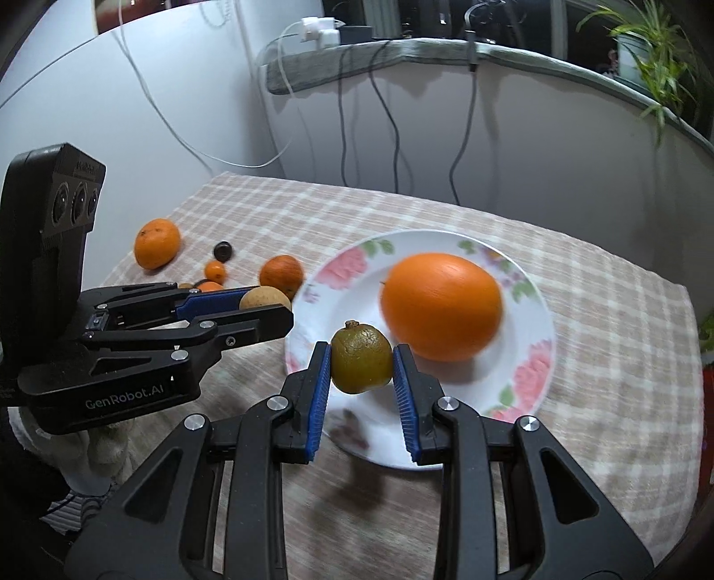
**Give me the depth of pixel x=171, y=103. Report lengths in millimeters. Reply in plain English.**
Looking through the camera, pixel x=171, y=103 is about 327 millimeters away.

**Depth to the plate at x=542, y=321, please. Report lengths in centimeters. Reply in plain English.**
The camera sees the plate at x=542, y=321 at a depth of 15.4 centimeters.

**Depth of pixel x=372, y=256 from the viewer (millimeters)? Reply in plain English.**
Relative to the camera, pixel x=372, y=256 sits at a depth of 222 millimeters.

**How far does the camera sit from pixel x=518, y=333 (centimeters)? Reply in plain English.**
From where the picture was taken, pixel x=518, y=333 is about 16.3 centimeters away.

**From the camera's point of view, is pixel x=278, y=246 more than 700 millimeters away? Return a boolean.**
false

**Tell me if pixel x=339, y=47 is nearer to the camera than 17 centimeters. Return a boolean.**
false

